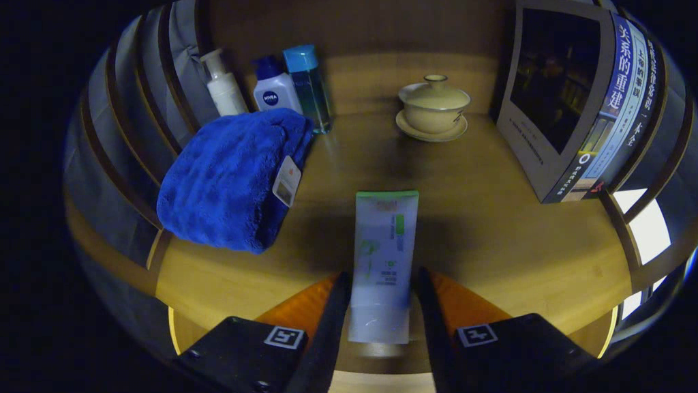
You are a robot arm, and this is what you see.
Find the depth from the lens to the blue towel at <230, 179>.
approx. 18.7 cm
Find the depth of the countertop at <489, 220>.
approx. 17.2 cm
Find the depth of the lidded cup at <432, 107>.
approx. 20.0 cm
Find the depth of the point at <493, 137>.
approx. 24.4 cm
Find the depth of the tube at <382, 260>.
approx. 14.7 cm
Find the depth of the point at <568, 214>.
approx. 14.7 cm
